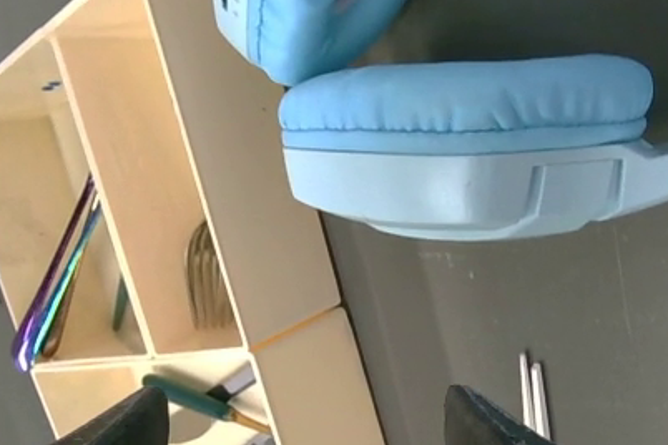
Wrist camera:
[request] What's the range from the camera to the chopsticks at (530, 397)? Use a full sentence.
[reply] From the viewpoint of this photo, the chopsticks at (530, 397) is 283 millimetres away.
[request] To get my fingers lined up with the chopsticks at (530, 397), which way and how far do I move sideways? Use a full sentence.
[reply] The TCP must translate sideways to align with the chopsticks at (530, 397), by 95 millimetres to the right.
